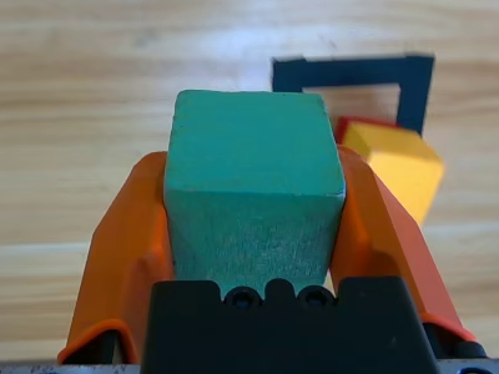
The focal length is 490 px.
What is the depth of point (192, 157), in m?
0.116
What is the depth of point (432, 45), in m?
0.304
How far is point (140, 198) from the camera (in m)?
0.115
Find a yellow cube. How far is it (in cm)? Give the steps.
Pixel: (409, 167)
Edges: (363, 122), (434, 195)
Apparent span = sqrt((434 - 363)^2 + (195 - 122)^2) = 102 px
True span ≈ 5.5 cm
Depth = focal length * true span / apparent span = 490 * 5.5 / 102 = 26.4 cm
